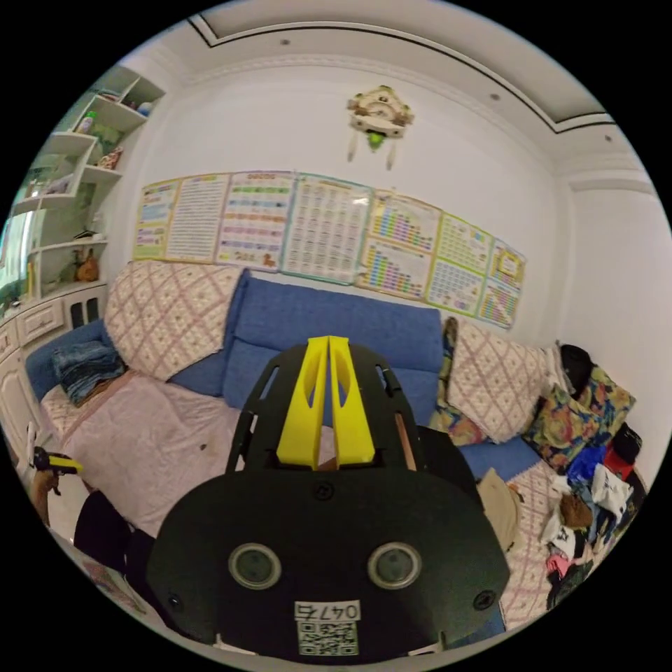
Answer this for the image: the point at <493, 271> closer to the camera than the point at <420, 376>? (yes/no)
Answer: no
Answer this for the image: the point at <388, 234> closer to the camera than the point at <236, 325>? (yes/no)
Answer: no
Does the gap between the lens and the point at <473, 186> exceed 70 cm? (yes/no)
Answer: yes
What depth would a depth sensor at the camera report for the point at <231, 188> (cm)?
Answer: 106.1 cm
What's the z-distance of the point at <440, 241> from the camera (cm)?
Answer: 122.3 cm
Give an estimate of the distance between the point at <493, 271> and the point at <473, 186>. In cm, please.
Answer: 72.4 cm
